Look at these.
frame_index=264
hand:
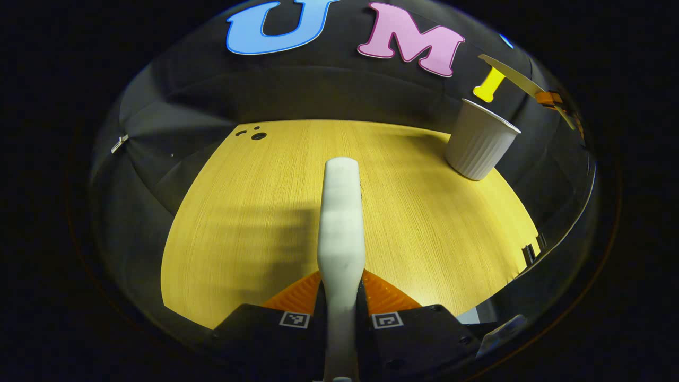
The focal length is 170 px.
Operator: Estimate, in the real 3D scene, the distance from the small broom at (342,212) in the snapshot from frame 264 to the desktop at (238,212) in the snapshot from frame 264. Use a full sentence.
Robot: The small broom at (342,212) in the snapshot from frame 264 and the desktop at (238,212) in the snapshot from frame 264 sit about 10.6 inches from each other.
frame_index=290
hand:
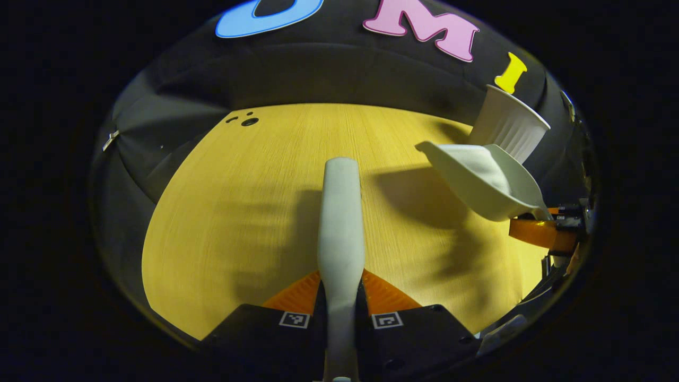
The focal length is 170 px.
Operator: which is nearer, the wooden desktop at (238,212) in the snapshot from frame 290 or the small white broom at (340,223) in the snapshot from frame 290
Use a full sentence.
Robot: Depth-wise, of the wooden desktop at (238,212) in the snapshot from frame 290 and the small white broom at (340,223) in the snapshot from frame 290, the nearer is the small white broom.
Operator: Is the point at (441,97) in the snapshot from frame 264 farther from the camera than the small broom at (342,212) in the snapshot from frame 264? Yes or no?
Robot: yes
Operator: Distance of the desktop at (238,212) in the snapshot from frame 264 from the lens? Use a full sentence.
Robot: The desktop at (238,212) in the snapshot from frame 264 is at a depth of 11.8 inches.
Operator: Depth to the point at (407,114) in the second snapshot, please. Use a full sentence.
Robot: The camera sees the point at (407,114) in the second snapshot at a depth of 19.7 inches.
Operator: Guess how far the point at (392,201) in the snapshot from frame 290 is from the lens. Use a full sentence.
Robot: From the lens, the point at (392,201) in the snapshot from frame 290 is about 10.2 inches away.
